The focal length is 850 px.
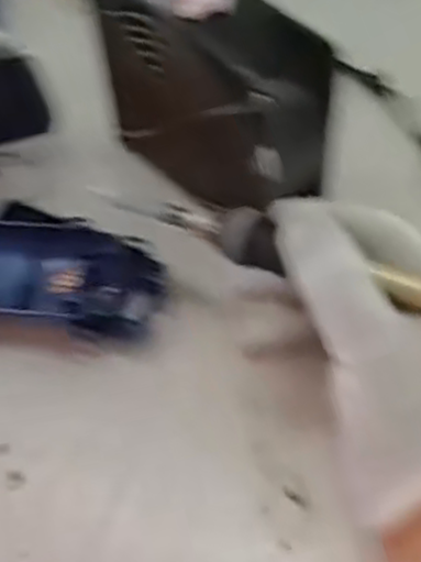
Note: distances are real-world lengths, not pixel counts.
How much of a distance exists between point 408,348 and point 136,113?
0.183 meters

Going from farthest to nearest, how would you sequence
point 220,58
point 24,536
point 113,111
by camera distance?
1. point 113,111
2. point 24,536
3. point 220,58

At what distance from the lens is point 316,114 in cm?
36.7

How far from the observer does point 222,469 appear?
14.61 inches

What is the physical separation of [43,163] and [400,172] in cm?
18.5

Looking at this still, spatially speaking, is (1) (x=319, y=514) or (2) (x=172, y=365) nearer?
(1) (x=319, y=514)

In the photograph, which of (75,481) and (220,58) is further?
(75,481)

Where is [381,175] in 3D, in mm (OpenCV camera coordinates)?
(84, -52, 412)

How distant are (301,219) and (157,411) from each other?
0.114 meters

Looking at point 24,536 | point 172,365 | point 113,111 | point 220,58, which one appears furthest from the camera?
point 113,111

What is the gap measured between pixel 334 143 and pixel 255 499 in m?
0.162

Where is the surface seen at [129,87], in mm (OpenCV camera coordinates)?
(-39, -92, 400)

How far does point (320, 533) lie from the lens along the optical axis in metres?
0.354

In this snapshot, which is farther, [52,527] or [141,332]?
[141,332]

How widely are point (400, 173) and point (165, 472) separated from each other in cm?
18.5

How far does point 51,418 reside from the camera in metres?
0.381

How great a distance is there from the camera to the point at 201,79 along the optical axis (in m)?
0.342

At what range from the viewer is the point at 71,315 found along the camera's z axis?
15.34 inches

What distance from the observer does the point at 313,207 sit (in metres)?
0.330

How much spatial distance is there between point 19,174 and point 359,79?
0.189 m

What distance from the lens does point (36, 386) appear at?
0.390 metres

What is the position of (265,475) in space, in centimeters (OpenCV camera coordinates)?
(2.3, 8.1, 36.8)

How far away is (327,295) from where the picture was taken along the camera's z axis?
1.026ft
